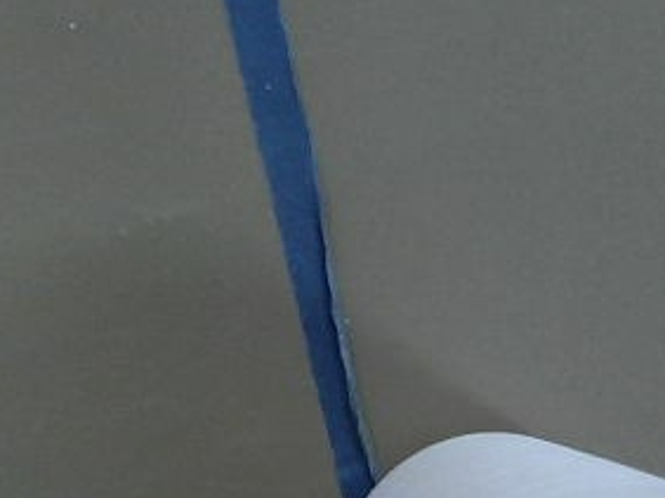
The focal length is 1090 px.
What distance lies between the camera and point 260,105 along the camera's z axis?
20.3cm

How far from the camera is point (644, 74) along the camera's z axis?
212 millimetres

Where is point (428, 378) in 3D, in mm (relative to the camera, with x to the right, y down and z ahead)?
(18, 25, 209)

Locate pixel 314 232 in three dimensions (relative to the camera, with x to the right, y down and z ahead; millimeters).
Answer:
(-3, -3, 205)

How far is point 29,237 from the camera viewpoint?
19.8 centimetres

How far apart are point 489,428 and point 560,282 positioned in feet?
0.102

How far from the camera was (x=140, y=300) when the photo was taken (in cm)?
20.2

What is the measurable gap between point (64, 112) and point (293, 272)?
0.168ft

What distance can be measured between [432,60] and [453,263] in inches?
1.50

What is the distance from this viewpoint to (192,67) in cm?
20.0

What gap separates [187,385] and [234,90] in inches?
2.19

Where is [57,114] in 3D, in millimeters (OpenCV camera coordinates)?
(-50, -24, 198)

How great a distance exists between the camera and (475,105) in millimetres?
208

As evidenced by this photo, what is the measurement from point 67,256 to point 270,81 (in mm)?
49

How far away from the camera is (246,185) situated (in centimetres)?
20.3

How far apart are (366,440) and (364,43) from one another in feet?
0.244

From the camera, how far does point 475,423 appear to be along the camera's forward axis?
211 mm

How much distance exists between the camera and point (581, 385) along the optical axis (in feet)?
0.701
